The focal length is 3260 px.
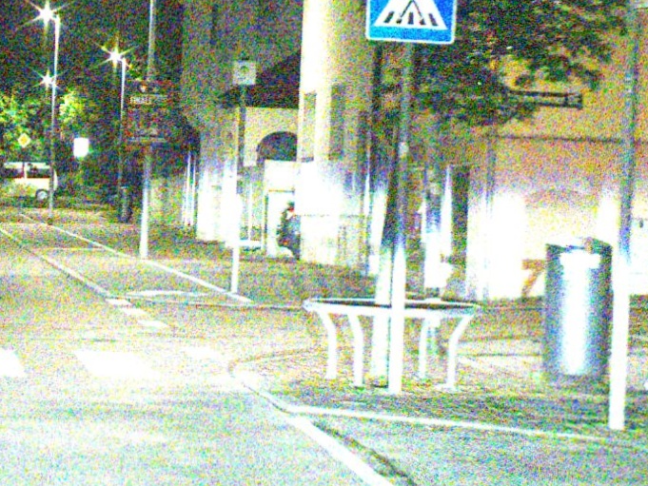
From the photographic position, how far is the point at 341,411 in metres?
20.3

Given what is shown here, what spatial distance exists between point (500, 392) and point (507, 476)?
5.96 metres

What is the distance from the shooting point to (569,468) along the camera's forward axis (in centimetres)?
1756

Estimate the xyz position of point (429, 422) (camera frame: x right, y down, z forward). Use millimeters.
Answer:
(641, 1085, 19849)

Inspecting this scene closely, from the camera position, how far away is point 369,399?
21.6m

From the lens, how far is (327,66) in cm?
5666

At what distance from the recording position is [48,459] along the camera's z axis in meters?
17.2

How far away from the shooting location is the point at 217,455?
57.8 feet

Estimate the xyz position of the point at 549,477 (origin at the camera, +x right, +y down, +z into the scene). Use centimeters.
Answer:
(117, 121, 1706)

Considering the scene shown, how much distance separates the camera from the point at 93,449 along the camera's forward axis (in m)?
17.8

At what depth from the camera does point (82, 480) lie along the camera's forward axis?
16.1m

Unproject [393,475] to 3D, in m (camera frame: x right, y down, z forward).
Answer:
(0.36, 1.19, 16.86)

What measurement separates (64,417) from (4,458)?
9.40 feet

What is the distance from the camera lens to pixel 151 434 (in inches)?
741
